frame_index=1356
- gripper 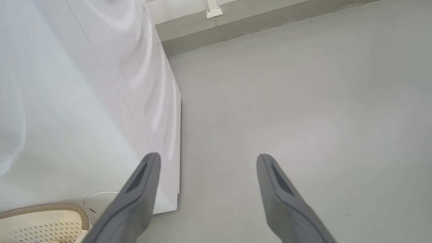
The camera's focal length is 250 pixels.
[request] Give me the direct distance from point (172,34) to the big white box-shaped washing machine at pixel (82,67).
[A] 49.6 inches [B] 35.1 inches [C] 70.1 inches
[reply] [B] 35.1 inches
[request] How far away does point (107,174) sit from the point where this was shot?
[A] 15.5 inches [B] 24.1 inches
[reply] [A] 15.5 inches
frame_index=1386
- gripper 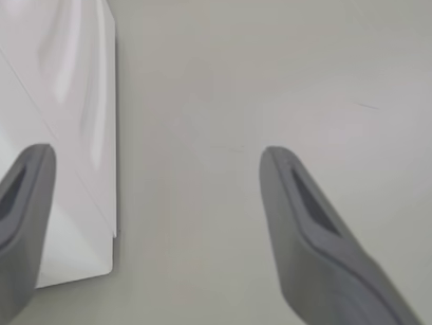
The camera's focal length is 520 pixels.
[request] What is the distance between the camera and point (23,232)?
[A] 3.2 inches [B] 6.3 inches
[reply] [A] 3.2 inches
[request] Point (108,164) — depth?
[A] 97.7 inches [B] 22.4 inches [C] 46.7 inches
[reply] [B] 22.4 inches
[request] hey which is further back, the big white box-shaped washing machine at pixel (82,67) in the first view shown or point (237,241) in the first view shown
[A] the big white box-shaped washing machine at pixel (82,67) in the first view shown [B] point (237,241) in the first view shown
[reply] [B] point (237,241) in the first view shown
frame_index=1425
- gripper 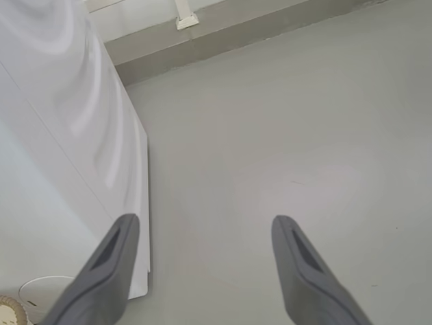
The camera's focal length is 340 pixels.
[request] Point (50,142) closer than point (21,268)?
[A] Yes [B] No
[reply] [A] Yes
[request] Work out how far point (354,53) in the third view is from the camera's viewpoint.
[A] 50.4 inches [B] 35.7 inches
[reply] [B] 35.7 inches
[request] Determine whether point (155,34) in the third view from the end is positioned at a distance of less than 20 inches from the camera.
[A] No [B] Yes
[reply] [A] No
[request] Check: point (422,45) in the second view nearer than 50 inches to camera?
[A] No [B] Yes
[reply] [B] Yes
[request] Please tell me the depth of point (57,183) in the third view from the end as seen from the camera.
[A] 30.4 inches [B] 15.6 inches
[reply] [B] 15.6 inches
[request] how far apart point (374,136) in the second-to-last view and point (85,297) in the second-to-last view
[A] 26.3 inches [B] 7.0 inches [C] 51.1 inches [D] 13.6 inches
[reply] [D] 13.6 inches
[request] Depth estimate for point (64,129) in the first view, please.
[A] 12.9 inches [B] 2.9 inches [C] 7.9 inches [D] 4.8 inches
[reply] [A] 12.9 inches
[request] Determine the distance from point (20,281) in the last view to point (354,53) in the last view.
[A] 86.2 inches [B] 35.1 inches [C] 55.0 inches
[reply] [B] 35.1 inches
